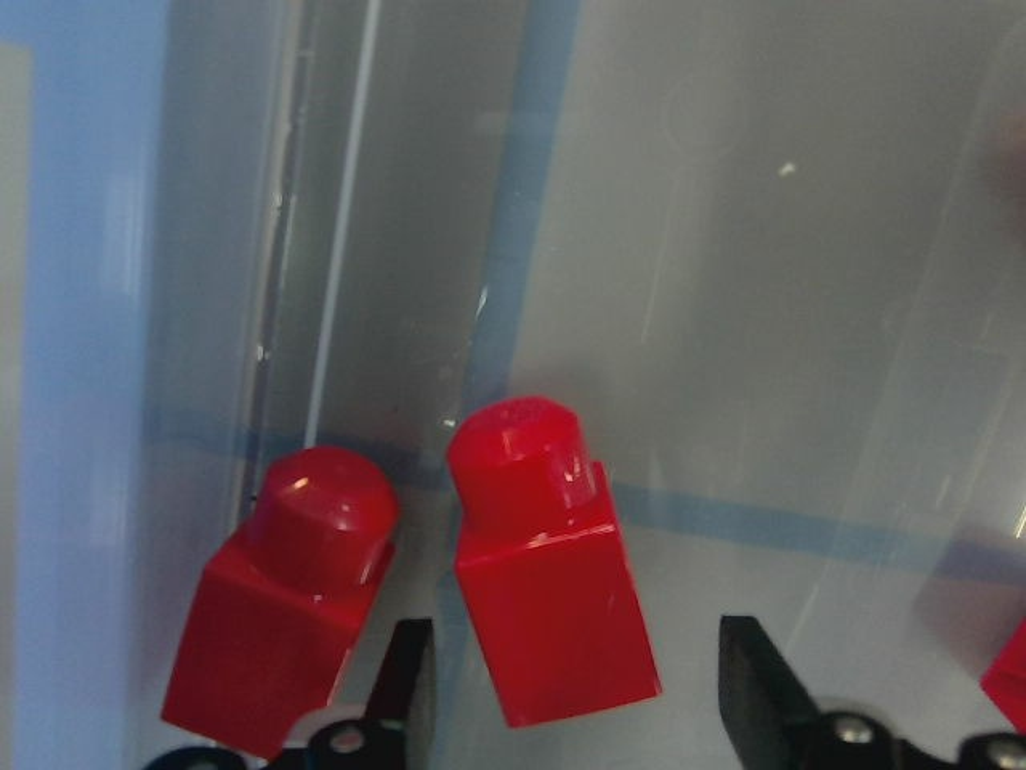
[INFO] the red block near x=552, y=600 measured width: 3.2 centimetres
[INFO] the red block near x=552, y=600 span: 6.3 centimetres
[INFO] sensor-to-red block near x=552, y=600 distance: 13.8 centimetres
